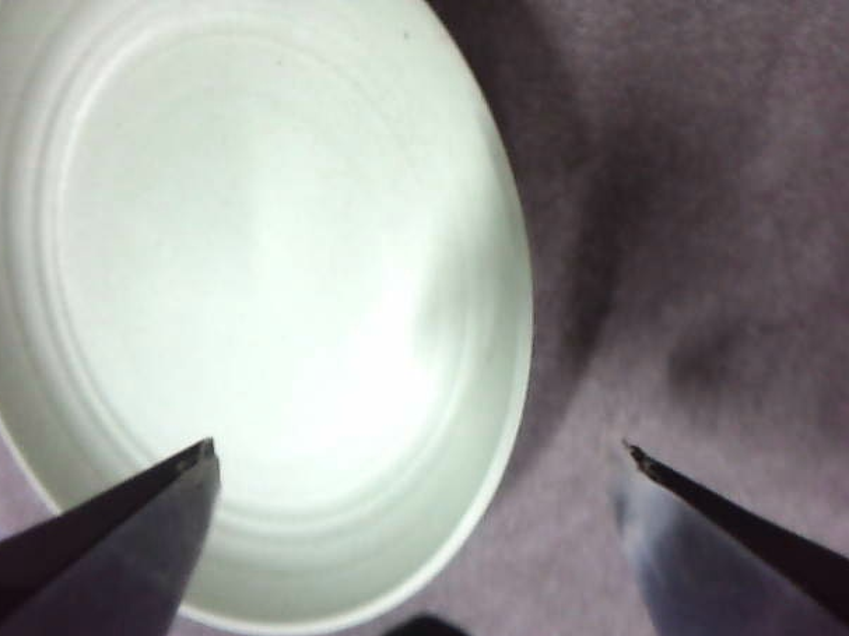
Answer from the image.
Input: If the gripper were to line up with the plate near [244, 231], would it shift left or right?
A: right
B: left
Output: B
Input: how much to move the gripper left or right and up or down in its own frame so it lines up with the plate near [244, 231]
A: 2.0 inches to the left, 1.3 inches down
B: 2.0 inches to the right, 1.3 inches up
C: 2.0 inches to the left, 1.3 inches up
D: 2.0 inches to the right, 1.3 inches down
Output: C
